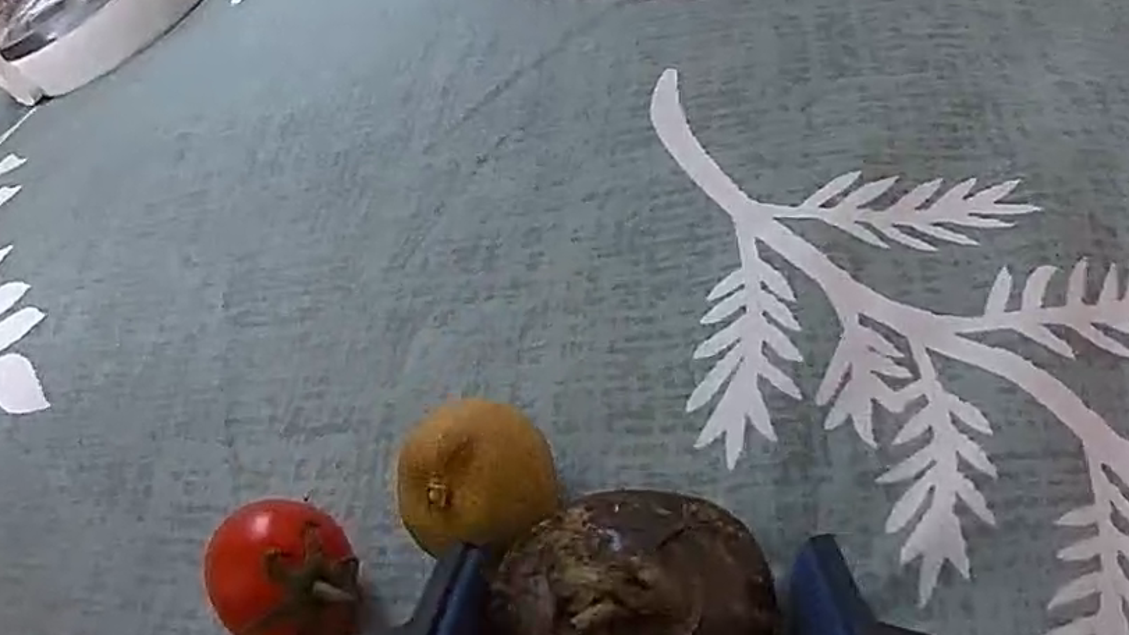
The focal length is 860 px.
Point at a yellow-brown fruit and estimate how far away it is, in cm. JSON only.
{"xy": [479, 476], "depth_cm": 12.5}
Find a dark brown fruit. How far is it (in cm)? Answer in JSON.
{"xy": [636, 628], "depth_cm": 10.3}
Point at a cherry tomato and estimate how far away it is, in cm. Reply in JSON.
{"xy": [276, 573], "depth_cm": 12.2}
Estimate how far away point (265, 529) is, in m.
0.127
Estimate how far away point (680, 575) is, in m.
0.107
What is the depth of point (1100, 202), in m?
0.155
